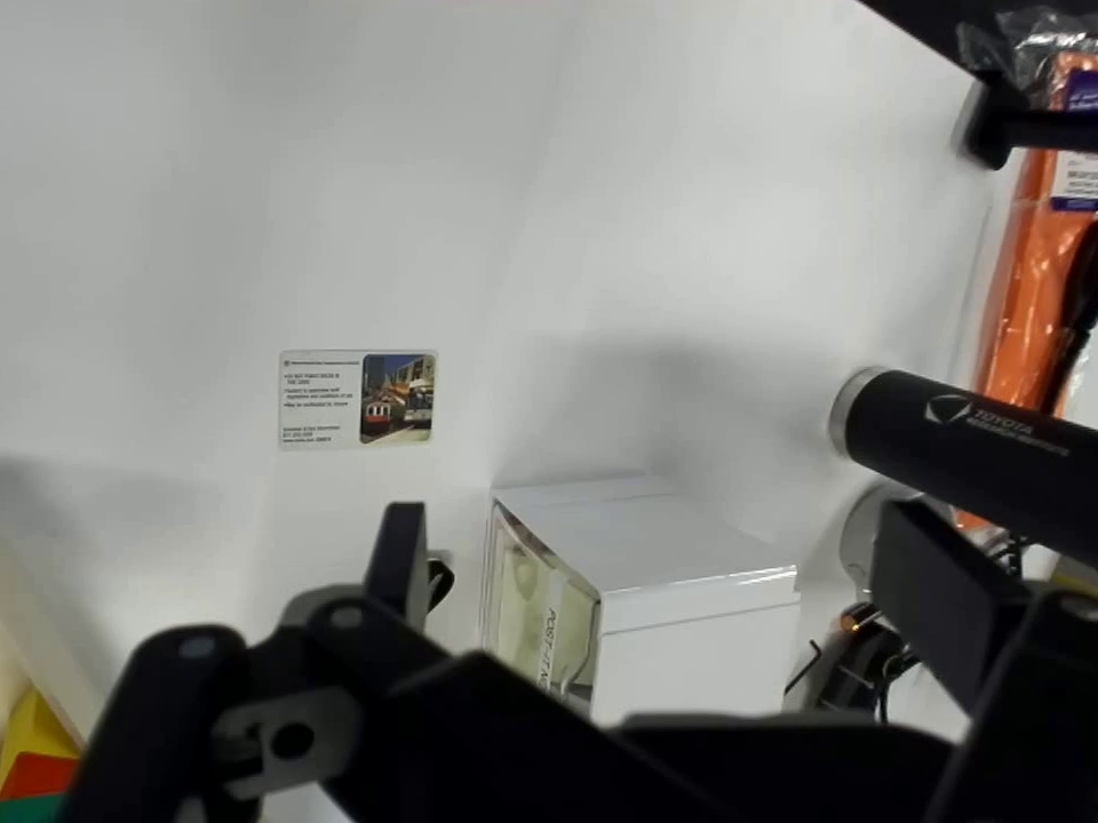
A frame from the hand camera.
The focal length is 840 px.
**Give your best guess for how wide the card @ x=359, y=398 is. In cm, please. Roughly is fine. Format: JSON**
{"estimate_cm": 5}

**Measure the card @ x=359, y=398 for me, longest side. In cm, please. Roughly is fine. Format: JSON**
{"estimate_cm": 8}

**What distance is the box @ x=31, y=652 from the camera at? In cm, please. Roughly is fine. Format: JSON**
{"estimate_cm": 38}

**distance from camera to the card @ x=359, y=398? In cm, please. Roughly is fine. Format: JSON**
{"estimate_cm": 45}

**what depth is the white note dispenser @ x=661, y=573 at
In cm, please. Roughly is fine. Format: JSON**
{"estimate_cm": 40}

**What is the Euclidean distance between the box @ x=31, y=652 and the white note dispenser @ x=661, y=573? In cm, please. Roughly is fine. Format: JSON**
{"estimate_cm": 29}

